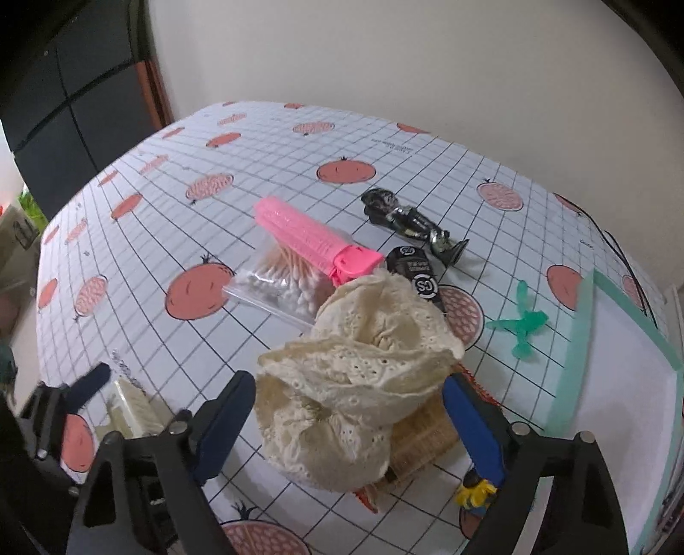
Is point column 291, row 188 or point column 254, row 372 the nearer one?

point column 254, row 372

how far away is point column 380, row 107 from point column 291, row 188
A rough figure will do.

approx. 0.35 meters

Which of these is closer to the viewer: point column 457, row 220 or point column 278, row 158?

point column 457, row 220

